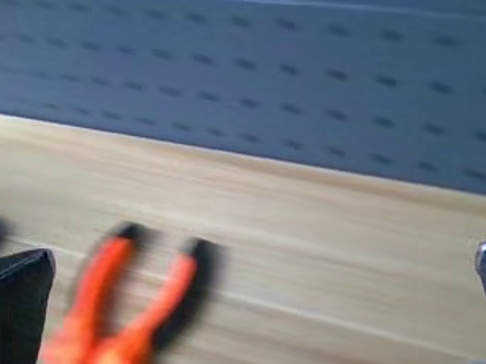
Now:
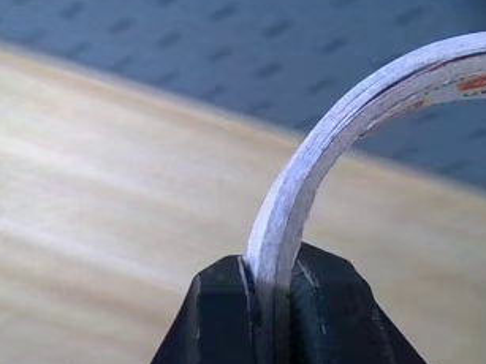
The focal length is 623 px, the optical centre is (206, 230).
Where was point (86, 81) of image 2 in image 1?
[305, 170]
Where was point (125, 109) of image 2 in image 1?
[346, 191]
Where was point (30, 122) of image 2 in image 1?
[260, 209]
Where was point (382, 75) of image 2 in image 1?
moved
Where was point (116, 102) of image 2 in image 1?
[336, 185]
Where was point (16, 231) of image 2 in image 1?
[259, 303]
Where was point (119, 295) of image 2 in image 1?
[366, 356]
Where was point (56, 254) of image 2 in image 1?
[298, 321]
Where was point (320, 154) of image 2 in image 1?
moved
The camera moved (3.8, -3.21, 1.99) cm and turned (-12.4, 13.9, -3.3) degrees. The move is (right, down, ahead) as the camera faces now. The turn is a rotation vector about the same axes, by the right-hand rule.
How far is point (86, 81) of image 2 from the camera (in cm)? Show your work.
Same point in image 1: (305, 170)
Lens distortion: small
Corrected for the turn = (305, 170) rotated by (12.4, -13.9, 3.3) degrees = (161, 31)
Shift in x = 161 − 86 = 75 px
Pixels from centre = 161 − 206 = -45 px
Depth = (focal length × move right − pixels from centre × move ahead) ÷ shift = (623 × 3.8 − (-45) × 1.99) ÷ 75 = (2367.4 − (-89.55)) ÷ 75 = 2456.95 ÷ 75 = 32.8 cm
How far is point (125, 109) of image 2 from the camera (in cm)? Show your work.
Same point in image 1: (346, 191)
Lens distortion: small
Corrected for the turn = (346, 191) rotated by (12.4, -13.9, 3.3) degrees = (200, 58)
Shift in x = 200 − 125 = 75 px
Pixels from centre = 200 − 206 = -6 px
Depth = (focal length × move right − pixels from centre × move ahead) ÷ shift = (623 × 3.8 − (-6) × 1.99) ÷ 75 = (2367.4 − (-11.94)) ÷ 75 = 2379.34 ÷ 75 = 31.7 cm
